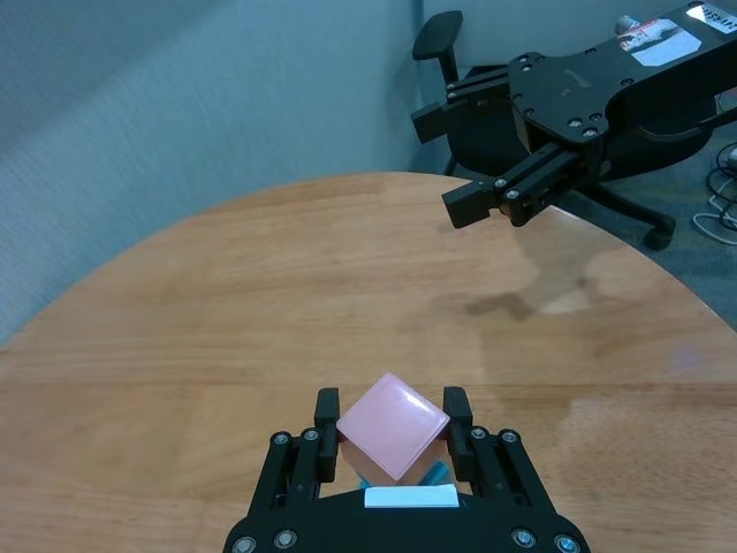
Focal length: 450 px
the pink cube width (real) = 35 mm.
